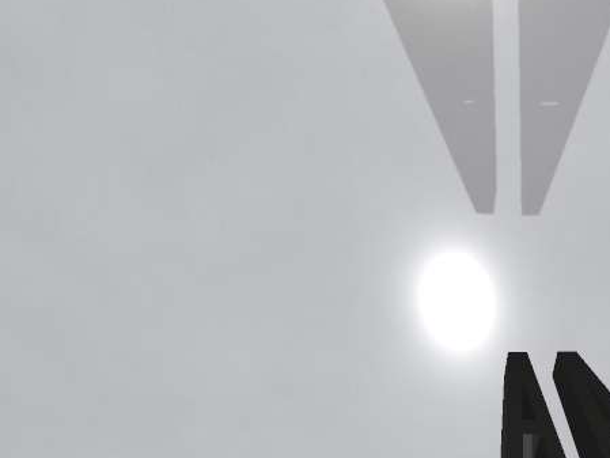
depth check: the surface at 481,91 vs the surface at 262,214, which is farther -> the surface at 262,214
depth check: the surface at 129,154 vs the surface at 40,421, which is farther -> the surface at 40,421
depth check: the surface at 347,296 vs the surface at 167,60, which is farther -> the surface at 347,296
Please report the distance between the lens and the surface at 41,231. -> approximately 0.130 metres
